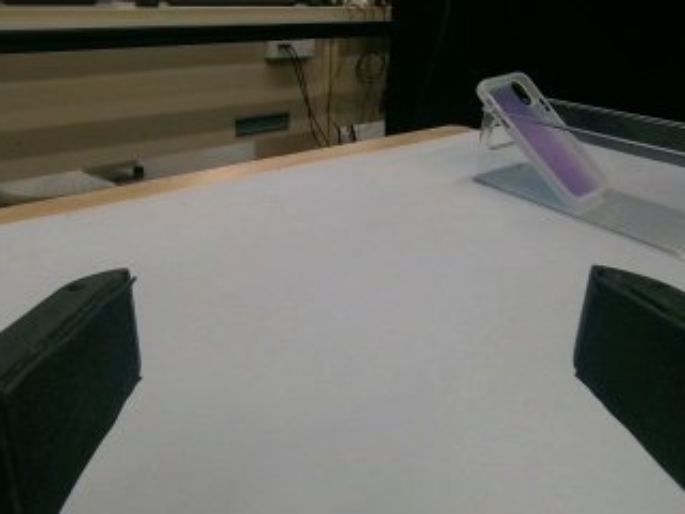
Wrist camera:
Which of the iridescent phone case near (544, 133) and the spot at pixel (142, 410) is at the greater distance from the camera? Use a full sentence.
Ranking the iridescent phone case near (544, 133) and the spot at pixel (142, 410) by depth, the farther comes out as the iridescent phone case near (544, 133).
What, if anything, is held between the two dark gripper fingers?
Nothing
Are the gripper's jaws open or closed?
The gripper's jaws are wide open.
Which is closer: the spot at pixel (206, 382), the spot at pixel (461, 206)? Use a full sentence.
Between the spot at pixel (206, 382) and the spot at pixel (461, 206), the one closer to the camera is the spot at pixel (206, 382).
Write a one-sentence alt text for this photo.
Two dark gripper fingers reach over a white tabletop, with a purple phone case leaning in a clear plastic container at the right.
